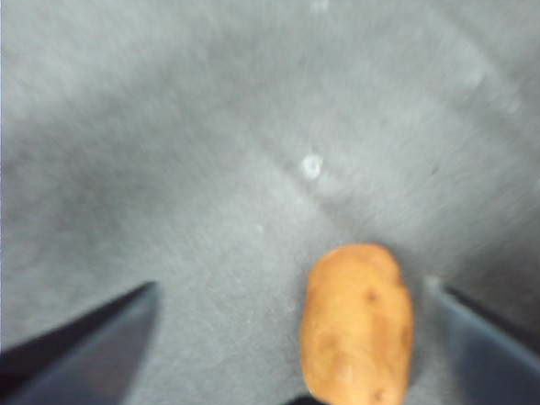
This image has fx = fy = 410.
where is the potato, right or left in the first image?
right
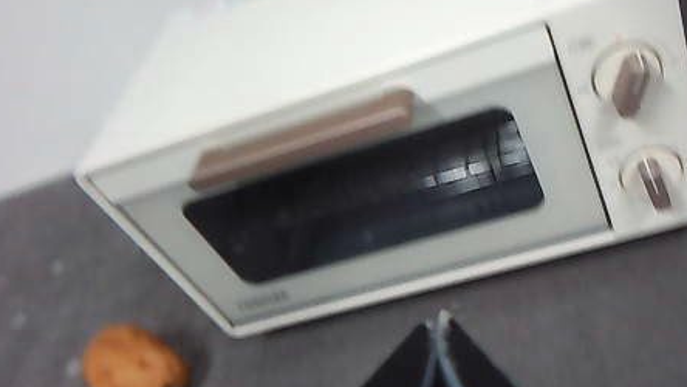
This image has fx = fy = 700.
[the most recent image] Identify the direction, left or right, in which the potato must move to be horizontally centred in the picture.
right
